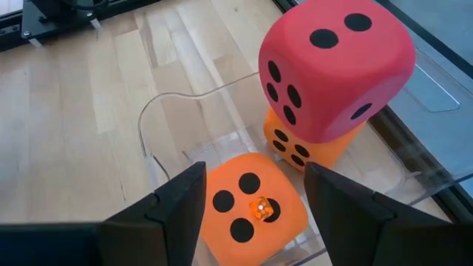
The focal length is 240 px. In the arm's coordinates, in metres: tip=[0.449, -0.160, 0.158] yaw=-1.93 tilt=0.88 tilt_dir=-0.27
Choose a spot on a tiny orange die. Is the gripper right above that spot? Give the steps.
Tiny orange die: at (260, 209)
Going straight down, the gripper lands at: (260, 211)
Gap right in the image ~ 0.001 m
Gap up in the image ~ 0.001 m
Image right, in the arm's axes = (cos(yaw), sin(yaw)) = (cos(-1.93), sin(-1.93)) = (-0.352, -0.936)
Image up, in the arm's axes = (-sin(yaw), cos(yaw)) = (0.936, -0.352)
Move = gap right * image right + gap up * image up = 0.001 * (-0.352, -0.936) + 0.001 * (0.936, -0.352) = (0.001, -0.001) m
Goal = tip + move = (0.449, -0.160) + (0.001, -0.001) = (0.450, -0.161) m
Distance to move = sqrt(0.001**2 + (-0.001)**2) = 0.001 m
Lined up (within 0.02 m)? 0.001 < 0.02, so yes
